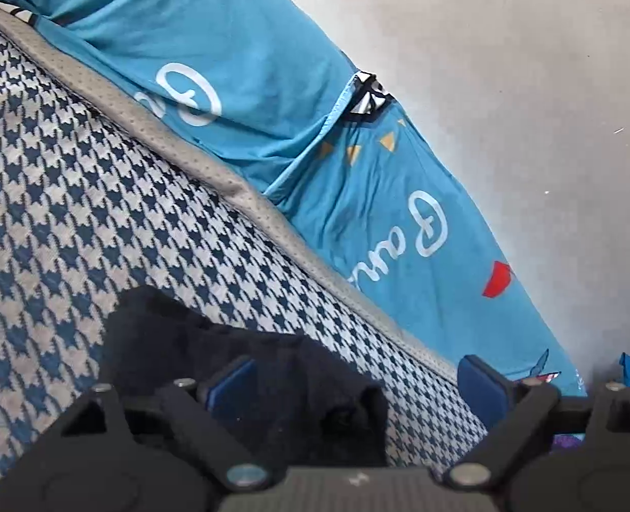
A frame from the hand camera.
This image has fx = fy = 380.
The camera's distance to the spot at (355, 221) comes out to 42 cm.
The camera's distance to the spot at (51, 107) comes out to 24 cm.
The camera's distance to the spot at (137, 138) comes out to 30 cm.
